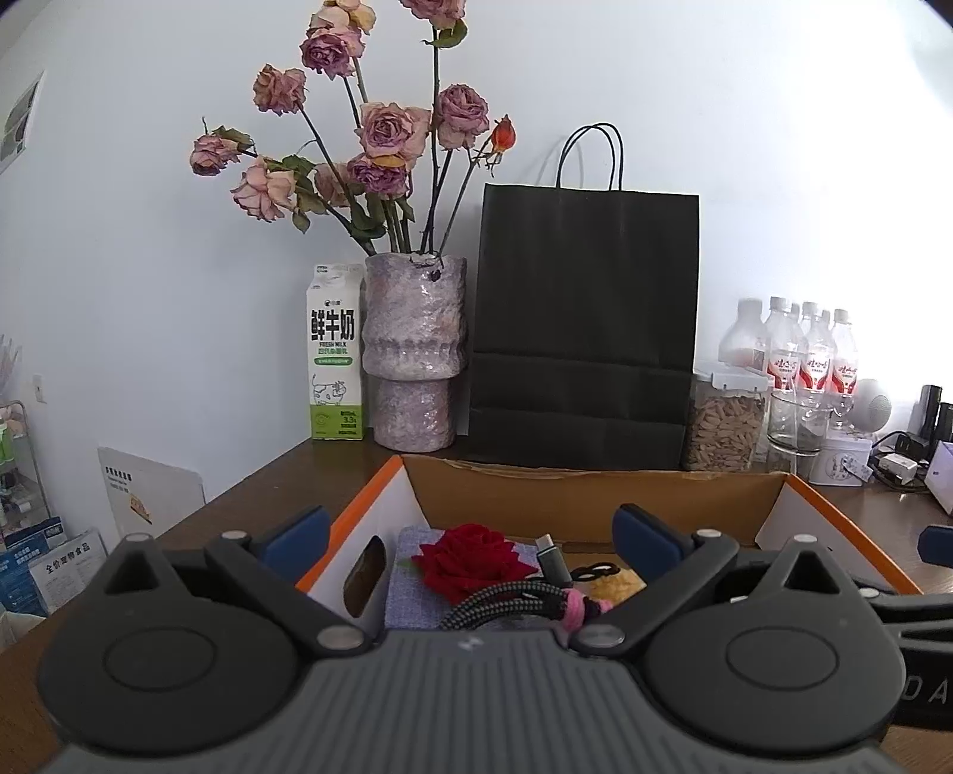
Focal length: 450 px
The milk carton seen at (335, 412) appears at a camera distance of 57.8 cm.
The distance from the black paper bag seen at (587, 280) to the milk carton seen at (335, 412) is 36.2 cm.
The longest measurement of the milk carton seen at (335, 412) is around 23.5 cm.
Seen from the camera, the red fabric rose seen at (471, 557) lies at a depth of 20.7 cm.
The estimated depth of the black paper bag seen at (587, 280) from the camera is 47.8 cm.
